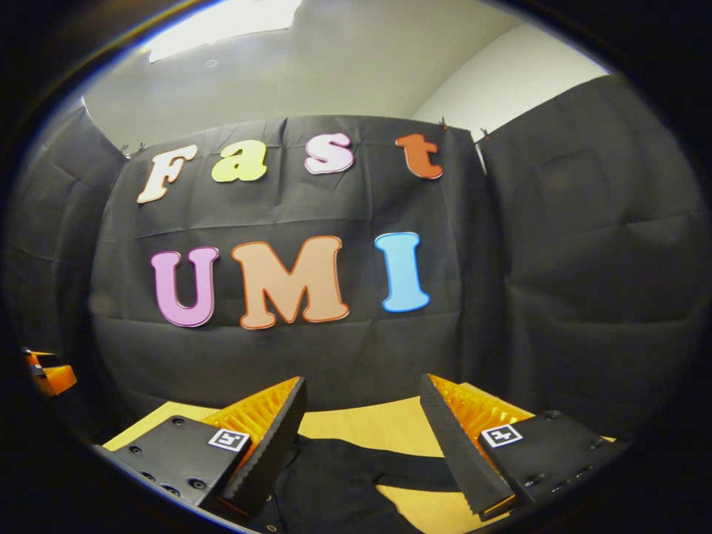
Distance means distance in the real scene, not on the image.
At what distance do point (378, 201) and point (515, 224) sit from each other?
22.77 inches

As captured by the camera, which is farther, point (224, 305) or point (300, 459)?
point (224, 305)

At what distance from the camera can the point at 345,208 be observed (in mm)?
837

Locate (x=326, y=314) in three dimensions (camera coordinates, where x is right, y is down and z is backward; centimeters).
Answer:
(-9.3, 17.1, -76.2)

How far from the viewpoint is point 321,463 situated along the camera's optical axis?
14.00 inches

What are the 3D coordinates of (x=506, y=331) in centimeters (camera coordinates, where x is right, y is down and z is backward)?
(62.8, 28.8, -84.5)

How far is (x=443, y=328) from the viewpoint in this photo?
0.800 metres

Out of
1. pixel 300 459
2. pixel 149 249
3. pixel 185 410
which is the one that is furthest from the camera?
pixel 149 249

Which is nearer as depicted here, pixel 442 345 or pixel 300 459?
pixel 300 459

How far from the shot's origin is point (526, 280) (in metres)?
0.813

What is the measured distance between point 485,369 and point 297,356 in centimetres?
73.3

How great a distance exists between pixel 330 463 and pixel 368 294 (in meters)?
0.587

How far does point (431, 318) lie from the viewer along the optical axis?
802 millimetres

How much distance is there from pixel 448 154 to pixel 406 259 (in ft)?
2.044

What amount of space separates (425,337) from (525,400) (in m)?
0.636

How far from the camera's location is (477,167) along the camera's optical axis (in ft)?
3.140

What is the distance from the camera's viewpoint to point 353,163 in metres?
0.881

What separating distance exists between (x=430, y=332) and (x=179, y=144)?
149.3 cm

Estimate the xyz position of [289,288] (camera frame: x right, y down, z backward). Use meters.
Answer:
(-0.212, 0.076, -0.760)

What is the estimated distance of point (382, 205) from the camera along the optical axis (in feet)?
2.824

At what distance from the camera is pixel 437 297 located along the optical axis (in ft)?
2.691

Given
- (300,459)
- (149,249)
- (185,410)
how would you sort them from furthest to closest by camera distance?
(149,249) → (185,410) → (300,459)

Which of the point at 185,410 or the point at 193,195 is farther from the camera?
the point at 193,195
